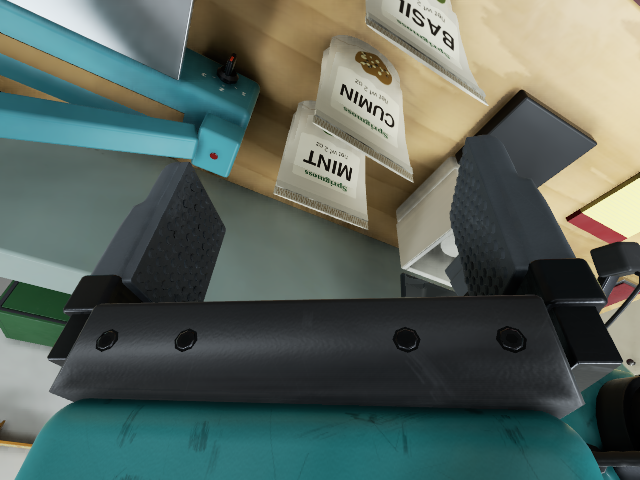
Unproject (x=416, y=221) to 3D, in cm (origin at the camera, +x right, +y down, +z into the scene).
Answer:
(12.9, -2.5, 45.2)

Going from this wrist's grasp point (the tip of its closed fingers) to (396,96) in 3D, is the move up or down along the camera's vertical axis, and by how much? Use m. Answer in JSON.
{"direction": "up", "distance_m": 0.122}

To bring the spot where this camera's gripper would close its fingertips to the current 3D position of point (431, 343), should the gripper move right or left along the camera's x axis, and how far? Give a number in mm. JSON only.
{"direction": "right", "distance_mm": 17}

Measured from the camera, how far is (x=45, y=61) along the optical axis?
11.93 inches

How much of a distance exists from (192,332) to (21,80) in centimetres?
39.7

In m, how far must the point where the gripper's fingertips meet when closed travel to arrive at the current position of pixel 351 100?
0.195

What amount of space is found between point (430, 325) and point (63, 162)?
466 millimetres

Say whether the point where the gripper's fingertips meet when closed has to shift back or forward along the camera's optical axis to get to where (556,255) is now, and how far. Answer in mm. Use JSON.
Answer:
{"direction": "back", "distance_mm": 55}

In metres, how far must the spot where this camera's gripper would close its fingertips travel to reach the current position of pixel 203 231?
0.050

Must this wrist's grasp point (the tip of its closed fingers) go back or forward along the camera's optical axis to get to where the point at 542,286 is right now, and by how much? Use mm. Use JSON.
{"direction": "back", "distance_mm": 60}

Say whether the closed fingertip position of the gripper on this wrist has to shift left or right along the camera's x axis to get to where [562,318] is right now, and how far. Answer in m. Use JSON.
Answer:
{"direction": "right", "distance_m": 0.045}

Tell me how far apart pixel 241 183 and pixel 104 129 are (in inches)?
8.88

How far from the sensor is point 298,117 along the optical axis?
0.373 meters

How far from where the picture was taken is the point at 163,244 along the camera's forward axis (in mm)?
104

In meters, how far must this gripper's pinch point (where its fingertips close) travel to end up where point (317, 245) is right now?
0.371

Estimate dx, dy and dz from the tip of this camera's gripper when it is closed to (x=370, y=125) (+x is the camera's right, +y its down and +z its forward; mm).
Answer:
(42, -81, 165)

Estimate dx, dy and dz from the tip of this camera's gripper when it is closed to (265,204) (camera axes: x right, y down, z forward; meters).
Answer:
(-0.083, -0.033, 0.368)

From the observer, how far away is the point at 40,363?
1985 millimetres

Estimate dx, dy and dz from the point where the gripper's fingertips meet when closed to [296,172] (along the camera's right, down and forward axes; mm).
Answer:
(-26, -47, 203)

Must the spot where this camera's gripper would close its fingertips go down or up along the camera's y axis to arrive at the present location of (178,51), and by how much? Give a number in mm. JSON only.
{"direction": "up", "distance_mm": 143}
